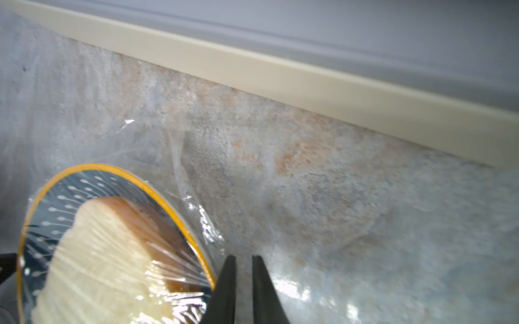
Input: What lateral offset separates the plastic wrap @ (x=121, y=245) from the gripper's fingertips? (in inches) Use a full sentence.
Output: The side-to-side move that centers the gripper on the plastic wrap @ (x=121, y=245) is 3.1 inches to the left.
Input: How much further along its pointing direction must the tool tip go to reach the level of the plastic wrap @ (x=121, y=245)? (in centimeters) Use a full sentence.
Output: Along the gripper's pointing direction, the plastic wrap @ (x=121, y=245) lies ahead of the fingertips by 1.5 centimeters.
